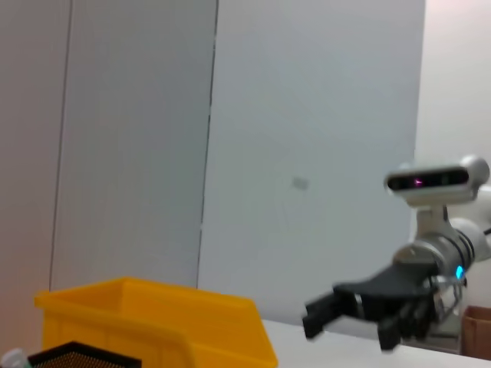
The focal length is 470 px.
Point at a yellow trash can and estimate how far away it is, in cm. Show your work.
Position in the image: (234, 336)
Endpoints: (38, 306), (270, 344)
Apparent size = √((270 − 38)² + (344 − 306)²) = 235 px
True size ≈ 24.3 cm
Depth = focal length × true size ÷ apparent size = 470 × 24.3 ÷ 235 = 48.6 cm
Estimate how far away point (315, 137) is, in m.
0.896
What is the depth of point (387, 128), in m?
0.857
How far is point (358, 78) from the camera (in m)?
0.873
